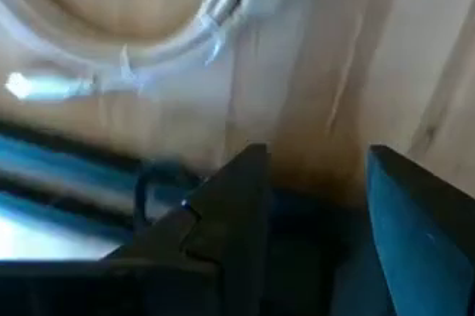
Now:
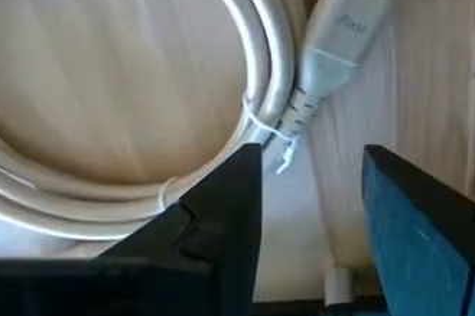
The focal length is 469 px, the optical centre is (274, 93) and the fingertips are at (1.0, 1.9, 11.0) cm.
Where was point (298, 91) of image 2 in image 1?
[239, 7]
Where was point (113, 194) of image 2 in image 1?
[92, 37]
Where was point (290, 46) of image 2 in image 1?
out of view
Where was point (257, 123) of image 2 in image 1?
[206, 19]
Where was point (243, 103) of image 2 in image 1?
[201, 3]
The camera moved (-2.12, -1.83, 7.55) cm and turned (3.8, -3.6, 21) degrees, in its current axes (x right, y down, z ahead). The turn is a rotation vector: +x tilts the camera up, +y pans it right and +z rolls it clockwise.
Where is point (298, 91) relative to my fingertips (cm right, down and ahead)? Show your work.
In image 1: (239, 7)
Lens distortion: small
Corrected for the turn = (239, 7) rotated by (-3.8, 3.6, -21) degrees = (246, 51)
Shift in x = 246 - 298 = -52 px
Pixels from centre = 246 - 274 = -28 px
Depth = (focal length * move right - pixels from centre * move ahead) / shift = (469 * (-2.12) - (-28) * 7.55) / (-52) = (-994.28 - (-211.4)) / (-52) = -782.88 / (-52) = 15.1 cm
Right of the camera = (x - centre x) * depth / focal length = (298 - 274) * 15.1 / 469 = 0.8 cm
Down from the camera = (y - centre y) * depth / focal length = (91 - 93) * 15.1 / 469 = -0.1 cm
From the fingertips = (right, down, depth) - fingertips = (0.8, -0.1, 15.1) - (1.0, 1.9, 11.0) = (-0.2, -2.0, 4.1) cm
Between the fingers? no
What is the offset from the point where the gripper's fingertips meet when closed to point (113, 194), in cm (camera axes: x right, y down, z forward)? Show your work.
In image 1: (92, 37)
Lens distortion: small
Corrected for the turn = (92, 37) rotated by (-3.8, 3.6, -21) degrees = (123, 130)
Shift in y = 130 - 194 = -64 px
Pixels from centre = 130 - 93 = 37 px
Depth = (focal length * move down - pixels from centre * move ahead) / shift = (469 * (-1.83) - 37 * 7.55) / (-64) = (-858.27 - 279.35) / (-64) = -1137.62 / (-64) = 17.8 cm
Right of the camera = (x - centre x) * depth / focal length = (113 - 274) * 17.8 / 469 = -6.1 cm
Down from the camera = (y - centre y) * depth / focal length = (194 - 93) * 17.8 / 469 = 3.8 cm
From the fingertips = (right, down, depth) - fingertips = (-6.1, 3.8, 17.8) - (1.0, 1.9, 11.0) = (-7.1, 1.9, 6.8) cm
Between the fingers? no
